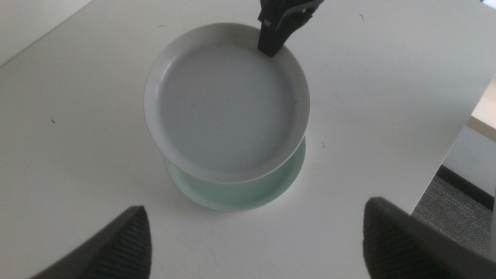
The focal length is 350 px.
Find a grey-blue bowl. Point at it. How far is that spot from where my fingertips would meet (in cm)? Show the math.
Where the fingertips would meet: pixel (259, 231), depth ≈ 11.9 cm
Grey-blue bowl: pixel (227, 102), depth ≈ 39.4 cm
Ahead = object depth − fingertip depth = 39.4 − 11.9 = 27.5 cm
Right of the fingertips ≈ -2.7 cm
Down from the fingertips ≈ -7.3 cm
Distance = √(ahead² + right² + down²) = √(27.5² + (-2.7)² + (-7.3)²) = 28.6 cm
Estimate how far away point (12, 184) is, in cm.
46.3
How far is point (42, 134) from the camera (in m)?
0.510
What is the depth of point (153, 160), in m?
0.485
